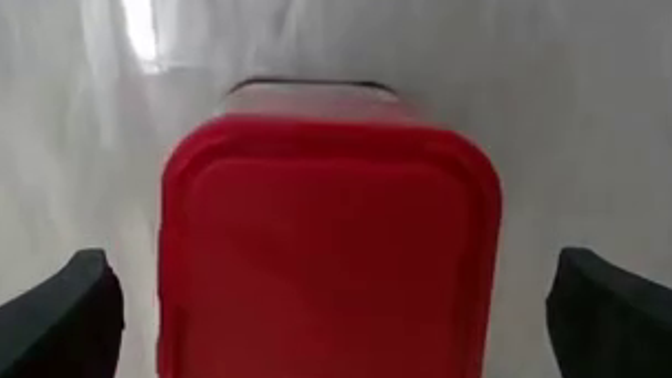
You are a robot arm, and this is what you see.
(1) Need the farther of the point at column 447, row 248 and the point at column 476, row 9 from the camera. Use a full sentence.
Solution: Checking the point at column 447, row 248 against the point at column 476, row 9, the farther from the camera turns out to be the point at column 476, row 9.
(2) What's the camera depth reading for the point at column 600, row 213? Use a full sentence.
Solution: Looking through the camera, the point at column 600, row 213 is about 18.7 centimetres away.
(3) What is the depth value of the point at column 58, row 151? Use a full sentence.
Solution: From the lens, the point at column 58, row 151 is about 17.6 centimetres away.
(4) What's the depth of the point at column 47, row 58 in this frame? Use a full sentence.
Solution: From the look of it, the point at column 47, row 58 is 17.1 centimetres from the camera.
